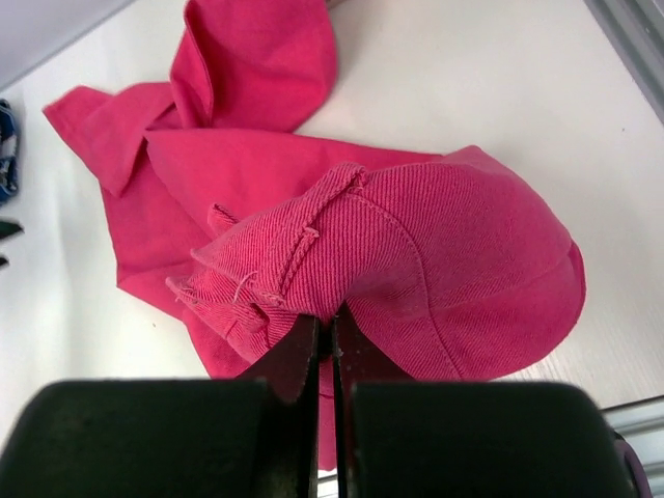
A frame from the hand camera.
What's the camera depth reading for pixel 149,204? Answer in a sentence.
I'd estimate 0.519 meters.

What's the range from the camera to pixel 242,215? Answer in a sentence.
The depth is 0.457 meters.

Which is the more faraway one, the trousers near 415,259 or pixel 535,248? Tell me briefly.
Looks like pixel 535,248.

camera to pixel 595,245 distance pls
Tell me briefly.
About 0.342 meters.

Depth estimate for pixel 170,274, please. Tell me briefly.
Depth: 0.473 meters.

